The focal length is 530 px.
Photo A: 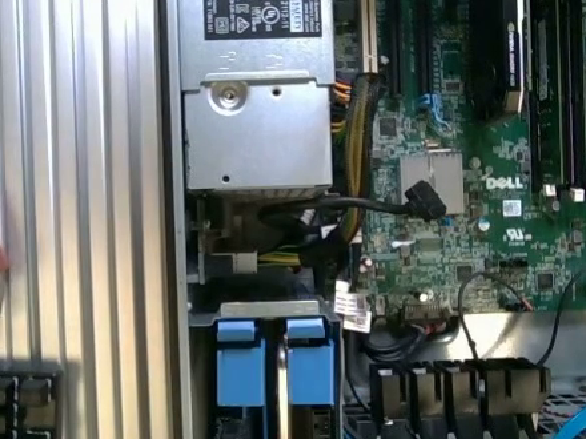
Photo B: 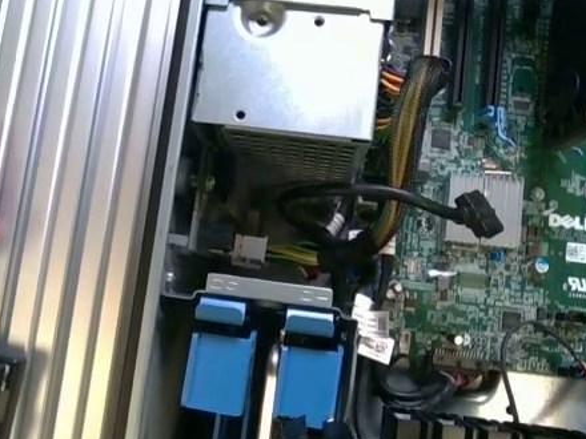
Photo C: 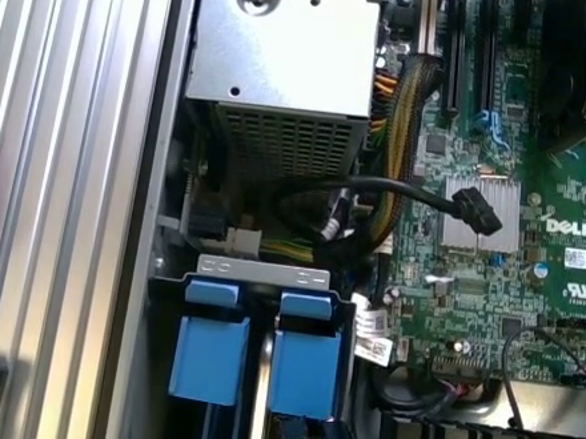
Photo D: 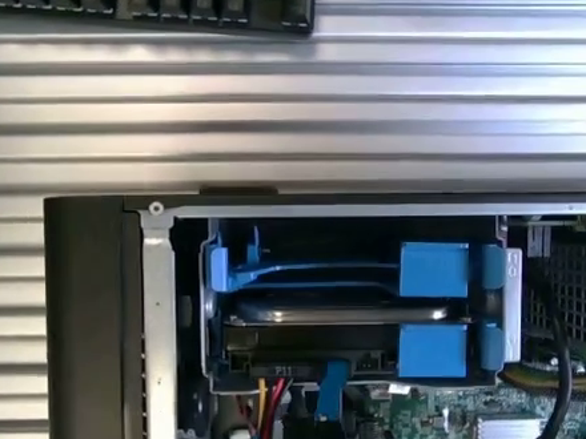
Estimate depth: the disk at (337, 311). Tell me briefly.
209 mm.
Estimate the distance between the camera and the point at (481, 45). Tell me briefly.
I'd say 370 mm.
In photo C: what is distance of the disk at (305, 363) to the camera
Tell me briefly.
It's about 168 mm away.
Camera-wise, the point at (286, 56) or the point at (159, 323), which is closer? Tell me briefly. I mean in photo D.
The point at (159, 323) is in front.
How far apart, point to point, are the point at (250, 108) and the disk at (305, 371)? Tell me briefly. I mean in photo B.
Just about 93 mm.
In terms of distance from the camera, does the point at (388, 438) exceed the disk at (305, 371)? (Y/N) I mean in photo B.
Y
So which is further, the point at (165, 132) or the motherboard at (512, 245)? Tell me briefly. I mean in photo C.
The motherboard at (512, 245), by depth.
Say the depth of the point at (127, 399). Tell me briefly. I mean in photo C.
154 mm or so.
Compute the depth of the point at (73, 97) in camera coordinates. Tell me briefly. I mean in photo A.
The depth is 392 mm.
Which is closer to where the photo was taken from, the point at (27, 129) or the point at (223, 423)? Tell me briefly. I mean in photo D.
The point at (223, 423) sits closer.
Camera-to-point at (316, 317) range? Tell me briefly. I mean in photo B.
About 175 mm from the camera.
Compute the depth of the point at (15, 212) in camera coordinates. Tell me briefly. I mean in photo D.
I'd estimate 348 mm.
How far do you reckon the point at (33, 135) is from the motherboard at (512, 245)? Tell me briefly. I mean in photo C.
Looks like 315 mm.
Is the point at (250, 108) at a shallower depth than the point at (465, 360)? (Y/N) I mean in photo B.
Y
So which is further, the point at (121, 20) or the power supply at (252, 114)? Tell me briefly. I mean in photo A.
My answer is the point at (121, 20).
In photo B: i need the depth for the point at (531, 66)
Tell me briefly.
I'd say 340 mm.
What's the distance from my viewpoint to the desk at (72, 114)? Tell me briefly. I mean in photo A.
The depth is 392 mm.
